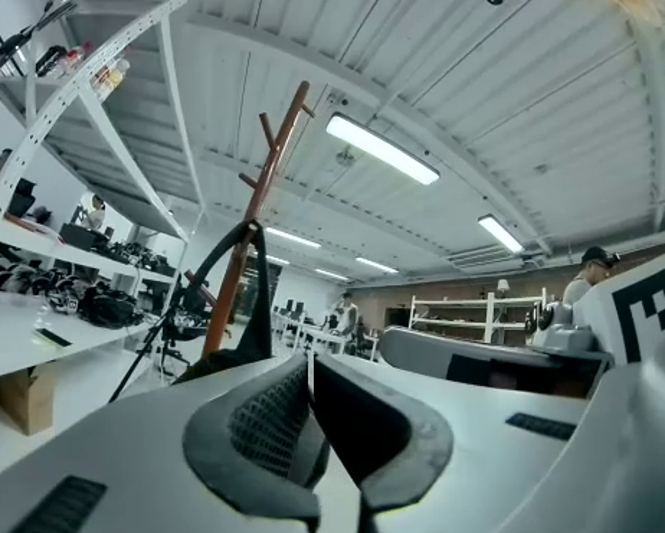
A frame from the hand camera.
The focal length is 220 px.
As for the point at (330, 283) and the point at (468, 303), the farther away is the point at (330, 283).
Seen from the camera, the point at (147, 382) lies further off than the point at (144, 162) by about 0.23 metres.
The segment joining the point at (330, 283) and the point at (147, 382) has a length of 4.04 metres.
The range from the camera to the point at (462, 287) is 4.54 metres.
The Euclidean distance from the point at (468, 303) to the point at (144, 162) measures 5.35 metres.
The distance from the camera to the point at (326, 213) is 3.93 metres.
